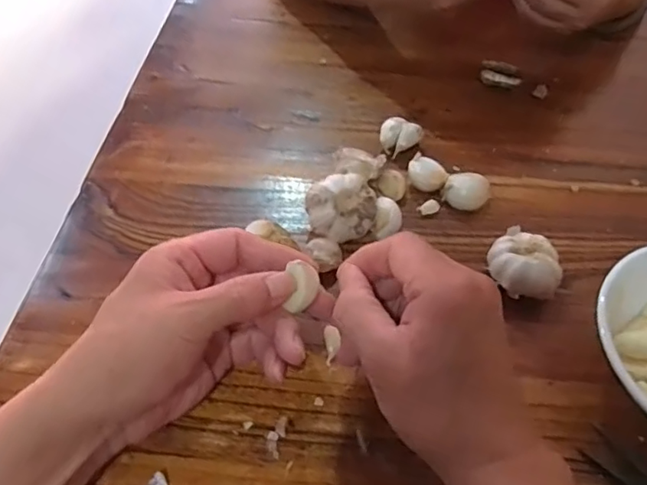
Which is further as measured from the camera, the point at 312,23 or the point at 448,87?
the point at 312,23

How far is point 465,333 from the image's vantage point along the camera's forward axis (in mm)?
265

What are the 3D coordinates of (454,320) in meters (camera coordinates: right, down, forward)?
(0.061, 0.036, 0.266)

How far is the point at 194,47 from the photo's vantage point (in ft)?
1.90

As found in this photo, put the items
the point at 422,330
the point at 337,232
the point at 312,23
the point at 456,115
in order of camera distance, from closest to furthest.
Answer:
the point at 422,330 < the point at 337,232 < the point at 456,115 < the point at 312,23

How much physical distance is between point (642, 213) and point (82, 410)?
415mm

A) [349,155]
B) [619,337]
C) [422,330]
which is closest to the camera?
[422,330]

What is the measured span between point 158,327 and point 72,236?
17.6 centimetres

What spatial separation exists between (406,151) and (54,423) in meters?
0.33

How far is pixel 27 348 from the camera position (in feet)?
1.21

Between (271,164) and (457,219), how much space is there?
0.16m

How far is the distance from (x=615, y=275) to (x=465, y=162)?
0.17 metres

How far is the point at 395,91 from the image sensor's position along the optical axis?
21.40 inches

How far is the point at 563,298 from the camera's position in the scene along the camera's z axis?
39.9 cm

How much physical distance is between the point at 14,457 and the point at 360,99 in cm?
39.7

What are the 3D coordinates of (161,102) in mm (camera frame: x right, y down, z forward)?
(-148, -129, 524)

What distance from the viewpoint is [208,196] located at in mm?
453

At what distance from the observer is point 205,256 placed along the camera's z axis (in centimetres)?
33.2

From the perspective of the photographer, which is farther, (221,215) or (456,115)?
(456,115)

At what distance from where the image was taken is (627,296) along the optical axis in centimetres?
36.8

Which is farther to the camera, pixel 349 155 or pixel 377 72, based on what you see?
pixel 377 72

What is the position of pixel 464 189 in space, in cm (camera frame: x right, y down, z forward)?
(10.9, -4.1, 44.2)

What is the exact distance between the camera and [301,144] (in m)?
0.49
